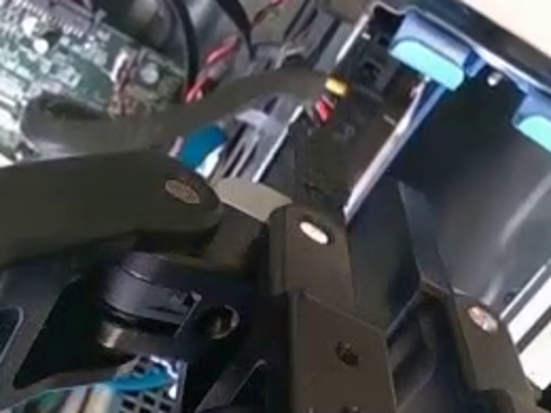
Could you estimate how far pixel [291, 225] is from the camera?
approx. 4.6 inches
Of pixel [98, 272] and pixel [206, 20], which one is farther from the camera?
pixel [206, 20]
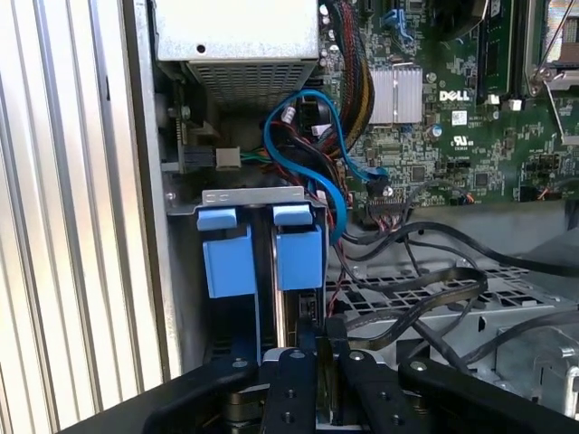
Could you estimate how far the blue drive bay latches at pixel [298, 258] is from the camera?
approx. 6.3 inches
Of pixel [26, 51] and pixel [165, 263], which one is farther from the camera?
pixel [26, 51]
